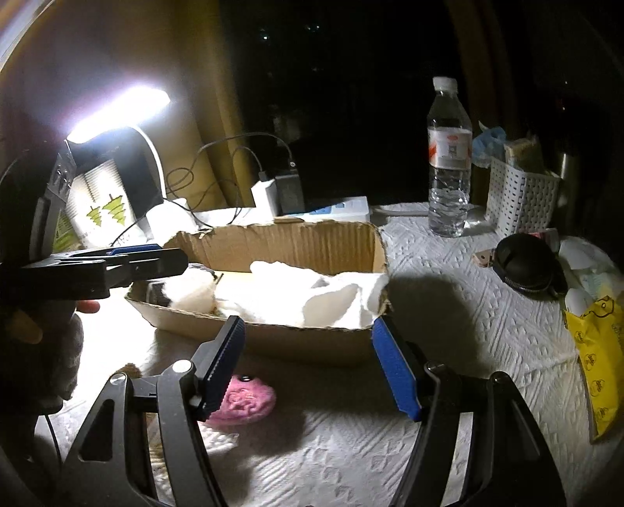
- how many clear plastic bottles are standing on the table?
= just one
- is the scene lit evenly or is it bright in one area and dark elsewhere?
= bright near the lamp, dark elsewhere
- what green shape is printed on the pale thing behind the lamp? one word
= trees
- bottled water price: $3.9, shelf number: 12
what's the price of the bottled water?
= the bottled water costs $3.9.
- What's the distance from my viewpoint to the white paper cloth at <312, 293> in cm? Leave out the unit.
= 17.8
